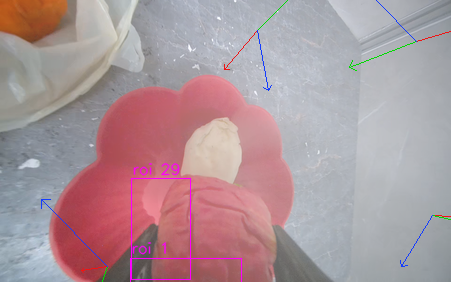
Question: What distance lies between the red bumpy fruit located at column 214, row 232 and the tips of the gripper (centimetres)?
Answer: 2.5 cm.

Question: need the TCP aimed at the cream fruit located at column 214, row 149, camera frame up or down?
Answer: Shift up.

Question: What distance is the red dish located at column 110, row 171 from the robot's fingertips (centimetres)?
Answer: roughly 10.1 cm

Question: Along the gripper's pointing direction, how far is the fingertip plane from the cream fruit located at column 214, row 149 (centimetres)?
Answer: It's 6.8 cm.

